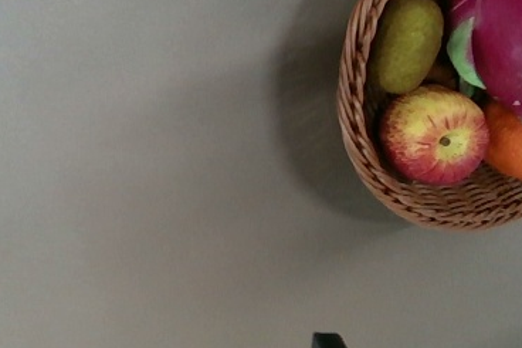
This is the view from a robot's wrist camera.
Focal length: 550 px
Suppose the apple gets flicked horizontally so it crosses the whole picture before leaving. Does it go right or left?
left

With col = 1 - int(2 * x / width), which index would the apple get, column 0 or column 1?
column 0

